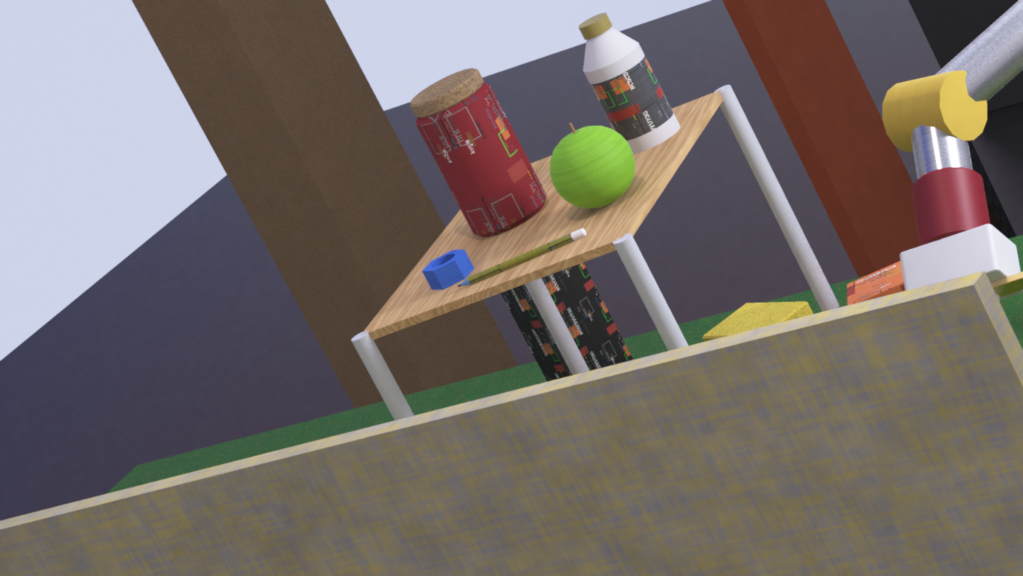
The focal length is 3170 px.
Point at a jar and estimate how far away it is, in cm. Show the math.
Location: (478, 153)
Edges: (440, 80), (515, 226)
Span in pixels = sqrt((515 - 440)^2 + (226 - 80)^2) = 164 px
Real span ≈ 15.6 cm
Distance from the camera = focal length * real span / span in pixels = 3170 * 15.6 / 164 = 301.5 cm
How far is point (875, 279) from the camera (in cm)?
315.4
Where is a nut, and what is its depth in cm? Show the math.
Location: (448, 270)
Edges: (426, 280), (469, 259)
Span in pixels = sqrt((469 - 426)^2 + (280 - 259)^2) = 48 px
Real span ≈ 4.4 cm
Distance from the camera = focal length * real span / span in pixels = 3170 * 4.4 / 48 = 290.6 cm
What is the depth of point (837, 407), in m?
2.213
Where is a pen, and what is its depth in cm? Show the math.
Location: (524, 257)
Edges: (457, 286), (584, 231)
Span in pixels = sqrt((584 - 457)^2 + (286 - 231)^2) = 138 px
Real span ≈ 13.0 cm
Distance from the camera = focal length * real span / span in pixels = 3170 * 13.0 / 138 = 298.6 cm
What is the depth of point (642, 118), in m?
3.020
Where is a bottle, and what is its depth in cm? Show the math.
Location: (625, 85)
Edges: (590, 17), (655, 145)
Span in pixels = sqrt((655 - 590)^2 + (145 - 17)^2) = 144 px
Real span ≈ 13.7 cm
Distance from the camera = focal length * real span / span in pixels = 3170 * 13.7 / 144 = 301.6 cm
